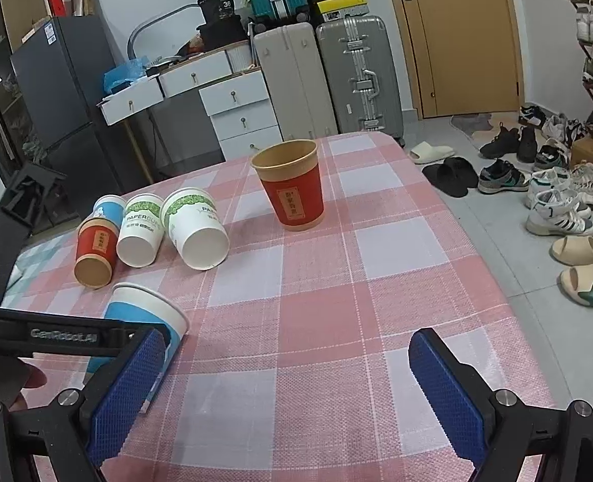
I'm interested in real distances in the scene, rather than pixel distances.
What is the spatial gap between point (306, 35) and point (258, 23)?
28.6 centimetres

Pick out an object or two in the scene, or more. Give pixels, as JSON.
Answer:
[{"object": "cup", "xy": [142, 317]}]

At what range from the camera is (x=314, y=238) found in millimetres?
327

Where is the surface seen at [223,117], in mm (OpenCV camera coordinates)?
(-413, -708, 1654)

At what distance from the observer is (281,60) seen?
1.46 meters

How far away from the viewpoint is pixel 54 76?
1395mm

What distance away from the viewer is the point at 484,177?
3.768 feet

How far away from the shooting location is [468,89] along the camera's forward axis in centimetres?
205.9

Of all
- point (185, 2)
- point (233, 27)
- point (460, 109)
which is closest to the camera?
point (233, 27)

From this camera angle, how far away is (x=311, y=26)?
136.3 cm

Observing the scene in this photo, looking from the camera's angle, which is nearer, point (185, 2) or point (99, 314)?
point (99, 314)

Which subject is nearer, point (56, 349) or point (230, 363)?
point (56, 349)

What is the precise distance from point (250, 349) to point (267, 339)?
1.5 centimetres

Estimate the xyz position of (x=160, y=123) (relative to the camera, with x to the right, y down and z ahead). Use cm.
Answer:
(-104.7, -92.3, 215.3)

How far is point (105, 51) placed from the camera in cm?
172.4

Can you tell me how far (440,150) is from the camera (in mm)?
1600

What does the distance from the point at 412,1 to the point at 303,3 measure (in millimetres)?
1015

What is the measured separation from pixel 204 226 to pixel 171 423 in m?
0.19
